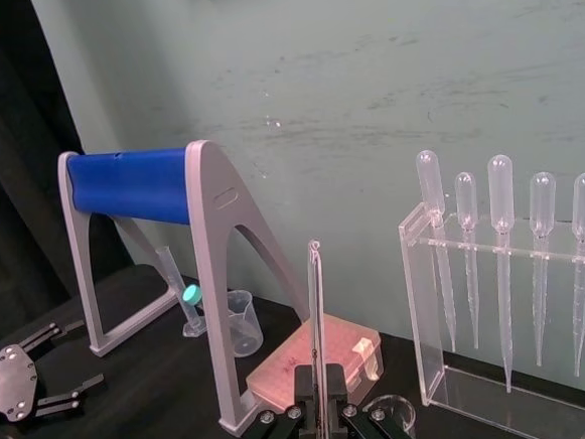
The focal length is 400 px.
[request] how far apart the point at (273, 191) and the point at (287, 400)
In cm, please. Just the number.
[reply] 58.2
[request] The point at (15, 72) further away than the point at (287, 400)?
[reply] yes
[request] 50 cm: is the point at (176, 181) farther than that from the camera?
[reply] no
